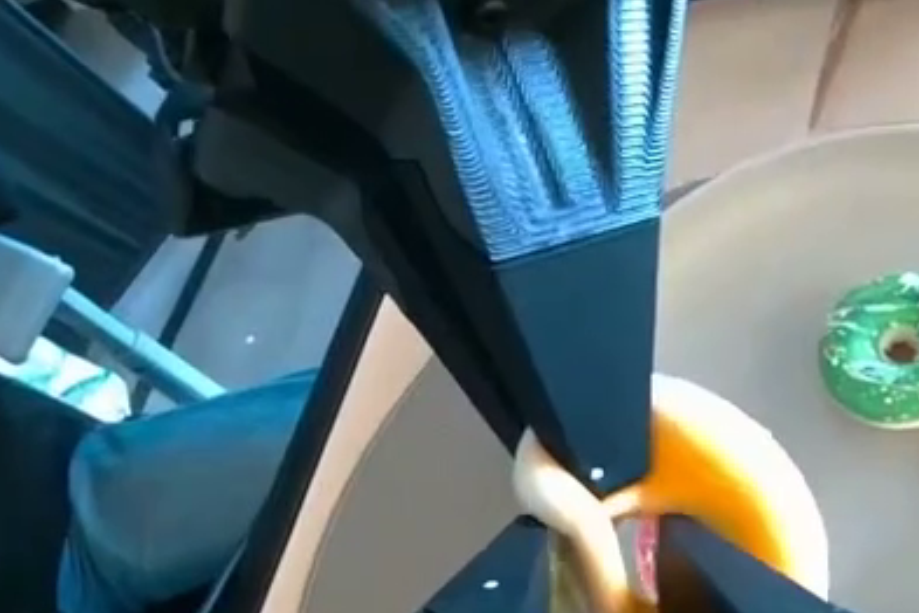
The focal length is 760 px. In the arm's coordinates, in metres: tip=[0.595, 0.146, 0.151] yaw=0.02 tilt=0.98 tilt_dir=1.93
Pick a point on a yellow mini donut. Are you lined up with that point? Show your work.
Yellow mini donut: pixel (744, 487)
Going straight down, the gripper lands at: (610, 546)
Gap right in the image ≈ 0.019 m
Gap up in the image ≈ 0.007 m
Image right, in the arm's axes = (cos(yaw), sin(yaw)) = (cos(0.02), sin(0.02)) = (1.000, 0.020)
Image up, in the arm's axes = (-sin(yaw), cos(yaw)) = (-0.020, 1.000)
Move = gap right × image right + gap up × image up = 0.019 × (1.000, 0.020) + 0.007 × (-0.020, 1.000) = (0.019, 0.007) m
New position = tip + move = (0.595, 0.146) + (0.019, 0.007) = (0.614, 0.153) m
Length of the move = √(0.019² + 0.007²) = 0.02025 m
Lined up (within 0.02 m)? 0.02025 ≥ 0.02, so no
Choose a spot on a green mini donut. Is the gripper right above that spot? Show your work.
Green mini donut: pixel (908, 347)
Going straight down, the gripper lands at: (610, 546)
Gap right in the image ≈ 0.054 m
Gap up in the image ≈ 0.097 m
Image right, in the arm's axes = (cos(yaw), sin(yaw)) = (cos(0.02), sin(0.02)) = (1.000, 0.020)
Image up, in the arm's axes = (-sin(yaw), cos(yaw)) = (-0.020, 1.000)
Move = gap right × image right + gap up × image up = 0.054 × (1.000, 0.020) + 0.097 × (-0.020, 1.000) = (0.052, 0.098) m
New position = tip + move = (0.595, 0.146) + (0.052, 0.098) = (0.647, 0.244) m
Length of the move = √(0.052² + 0.098²) = 0.111 m
Lined up (within 0.02 m)? 0.111 ≥ 0.02, so no
